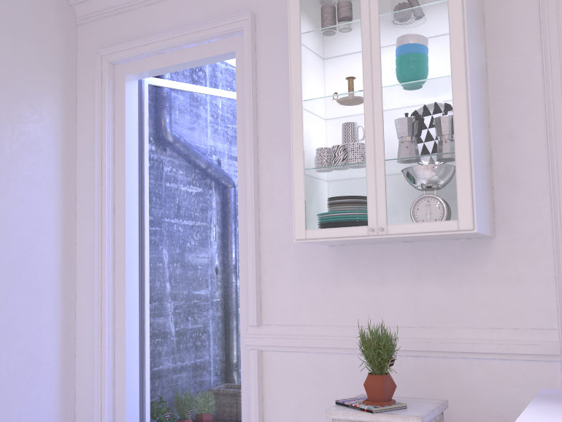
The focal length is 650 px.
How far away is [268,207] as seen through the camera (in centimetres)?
350

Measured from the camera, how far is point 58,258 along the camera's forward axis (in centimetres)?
402

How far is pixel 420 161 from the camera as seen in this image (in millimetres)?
2714

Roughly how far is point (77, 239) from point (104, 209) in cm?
31

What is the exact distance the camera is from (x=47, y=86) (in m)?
4.06

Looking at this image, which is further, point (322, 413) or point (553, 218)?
point (322, 413)

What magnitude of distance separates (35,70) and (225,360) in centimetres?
227

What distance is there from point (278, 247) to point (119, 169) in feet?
4.22

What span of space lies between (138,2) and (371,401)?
111 inches

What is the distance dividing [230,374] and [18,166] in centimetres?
196

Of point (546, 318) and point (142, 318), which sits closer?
point (546, 318)

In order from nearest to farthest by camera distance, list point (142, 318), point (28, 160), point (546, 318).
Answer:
point (546, 318)
point (28, 160)
point (142, 318)

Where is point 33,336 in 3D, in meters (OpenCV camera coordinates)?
(-1.47, 0.75, 3.81)

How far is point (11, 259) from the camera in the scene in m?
3.71

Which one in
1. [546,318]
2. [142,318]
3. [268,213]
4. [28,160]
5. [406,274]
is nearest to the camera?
[546,318]

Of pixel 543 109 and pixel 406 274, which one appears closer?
pixel 543 109

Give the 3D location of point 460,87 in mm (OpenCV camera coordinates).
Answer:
(731, -504, 2661)

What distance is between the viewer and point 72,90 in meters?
4.24

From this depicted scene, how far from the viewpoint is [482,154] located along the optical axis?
279 centimetres

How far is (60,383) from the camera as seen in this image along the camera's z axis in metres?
3.96

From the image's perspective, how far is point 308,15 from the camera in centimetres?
303

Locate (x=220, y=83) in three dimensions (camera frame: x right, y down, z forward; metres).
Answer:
(-0.50, -1.06, 5.44)

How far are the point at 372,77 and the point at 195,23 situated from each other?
1.44 m
